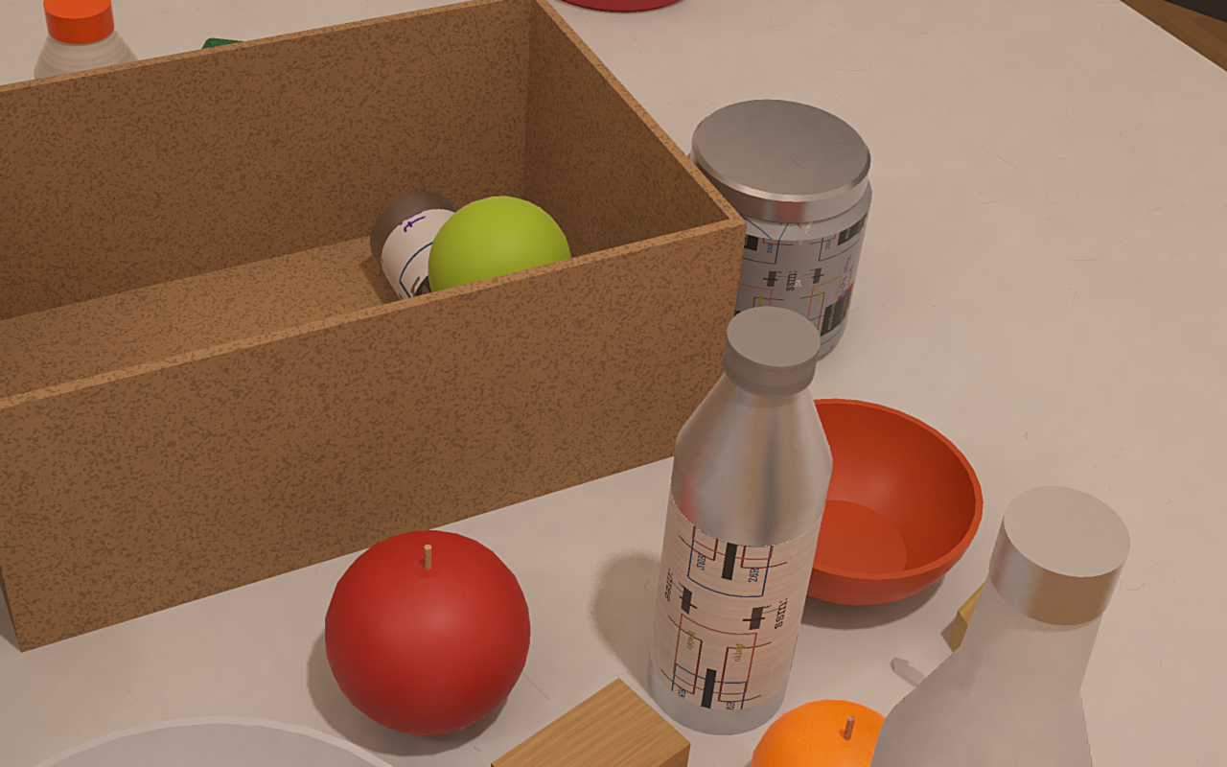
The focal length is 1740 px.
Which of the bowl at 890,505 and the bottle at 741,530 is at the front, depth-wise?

Closer: the bottle

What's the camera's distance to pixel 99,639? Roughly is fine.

Its depth is about 66 centimeters.

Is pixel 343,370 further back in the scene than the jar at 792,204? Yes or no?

No

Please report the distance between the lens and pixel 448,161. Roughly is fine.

85 centimeters or so.

